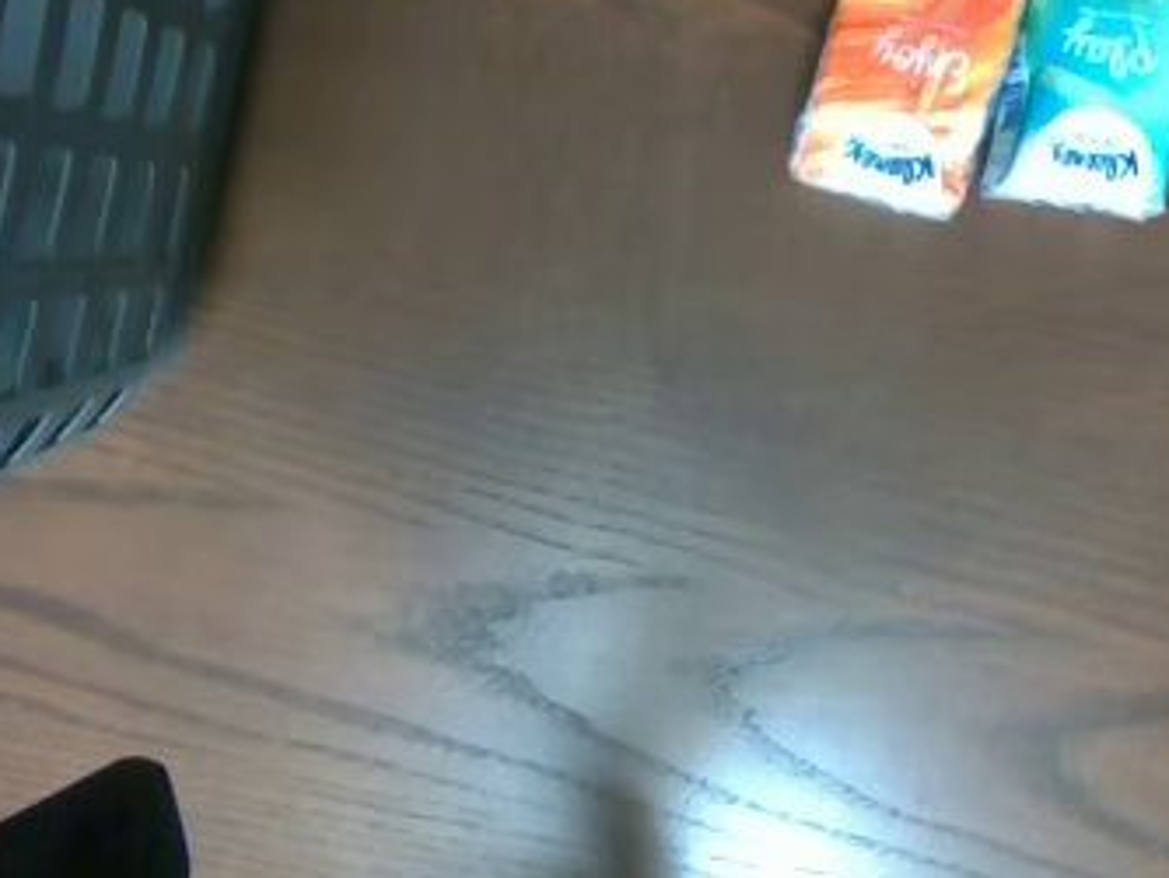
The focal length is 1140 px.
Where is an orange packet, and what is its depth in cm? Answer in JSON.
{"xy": [925, 26], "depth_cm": 33.0}
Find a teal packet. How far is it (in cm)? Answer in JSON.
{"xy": [1097, 89], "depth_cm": 32.5}
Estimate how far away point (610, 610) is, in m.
0.390
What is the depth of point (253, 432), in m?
0.389
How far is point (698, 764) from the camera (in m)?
0.395
